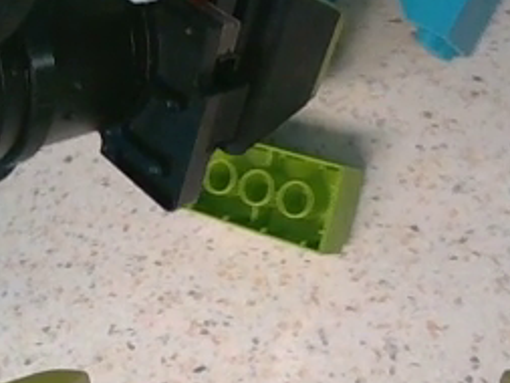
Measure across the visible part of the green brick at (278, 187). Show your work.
True size ≈ 3.2 cm
Edge pixels: (263, 234), (290, 150)
Size in pixels = √((290 - 263)² + (234 - 150)²) = 88 px
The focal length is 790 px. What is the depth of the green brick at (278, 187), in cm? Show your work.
Depth = focal length · true size / size in pixels = 790 · 3.2 / 88 = 28.7 cm
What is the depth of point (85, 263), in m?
0.34
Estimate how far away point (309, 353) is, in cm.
28.9
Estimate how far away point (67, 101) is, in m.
0.20
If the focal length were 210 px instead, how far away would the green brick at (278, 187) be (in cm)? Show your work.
Depth = focal length · true size / size in pixels = 210 · 3.2 / 88 = 7.6 cm
